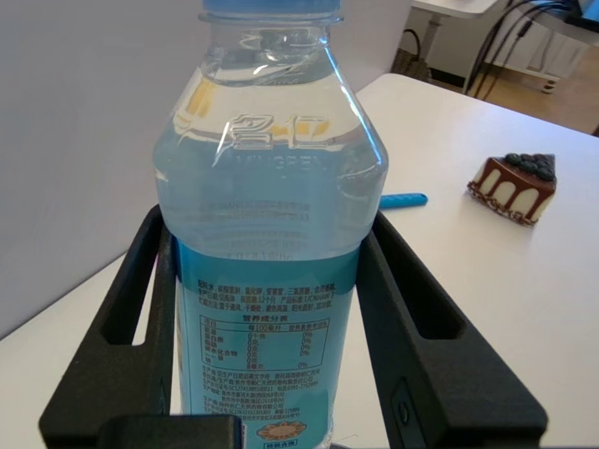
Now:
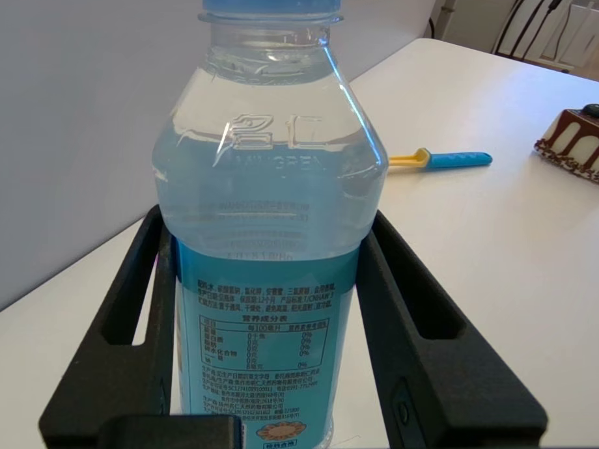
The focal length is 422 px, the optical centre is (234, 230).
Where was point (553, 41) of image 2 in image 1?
[539, 54]
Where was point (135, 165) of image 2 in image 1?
[117, 212]
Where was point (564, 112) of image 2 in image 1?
[489, 159]
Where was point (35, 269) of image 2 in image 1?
[34, 300]
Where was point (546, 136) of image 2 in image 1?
[476, 179]
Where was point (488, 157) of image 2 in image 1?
[424, 198]
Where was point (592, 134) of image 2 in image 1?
[510, 180]
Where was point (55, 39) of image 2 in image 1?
[50, 130]
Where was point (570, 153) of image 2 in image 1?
[494, 195]
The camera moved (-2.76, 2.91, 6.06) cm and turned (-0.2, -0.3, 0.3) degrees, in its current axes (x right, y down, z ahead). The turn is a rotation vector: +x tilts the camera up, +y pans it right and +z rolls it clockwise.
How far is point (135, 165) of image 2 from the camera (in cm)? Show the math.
Match in image 1: (117, 212)
Lens distortion: small
Corrected for the turn = (117, 212) rotated by (0.2, 0.3, -0.3) degrees = (119, 211)
Disparity in y = 211 - 165 = 46 px
Pixels from centre = 211 - 230 = -19 px
Depth = (focal length × move down - pixels from centre × move ahead) / disparity = (422 × 2.91 - (-19) × 6.06) / 46 = (1228.02 - (-115.14)) / 46 = 1343.16 / 46 = 29.2 cm
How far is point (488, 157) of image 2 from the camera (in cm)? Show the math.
Match in image 1: (424, 198)
Lens distortion: small
Corrected for the turn = (424, 198) rotated by (0.2, 0.3, -0.3) degrees = (427, 195)
Disparity in x = 427 - 488 = -61 px
Pixels from centre = 427 - 234 = 193 px
Depth = (focal length × move right - pixels from centre × move ahead) / disparity = (422 × (-2.76) - 193 × 6.06) / (-61) = (-1164.72 - 1169.58) / (-61) = -2334.3 / (-61) = 38.3 cm
